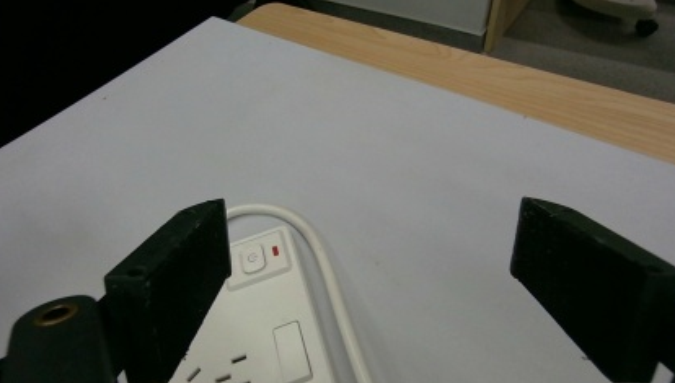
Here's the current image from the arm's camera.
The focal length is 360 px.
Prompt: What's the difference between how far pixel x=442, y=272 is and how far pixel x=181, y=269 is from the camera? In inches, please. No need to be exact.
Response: Something like 6 inches.

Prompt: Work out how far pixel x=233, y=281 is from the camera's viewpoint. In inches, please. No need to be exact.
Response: Maybe 8 inches.

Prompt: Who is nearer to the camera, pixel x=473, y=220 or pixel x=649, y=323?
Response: Should be pixel x=649, y=323.

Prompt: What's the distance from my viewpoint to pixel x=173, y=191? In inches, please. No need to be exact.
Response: I'd say 11 inches.

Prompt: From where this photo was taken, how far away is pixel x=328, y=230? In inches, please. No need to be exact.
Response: I'd estimate 10 inches.

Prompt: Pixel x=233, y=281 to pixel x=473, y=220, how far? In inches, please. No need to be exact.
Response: Looks like 6 inches.

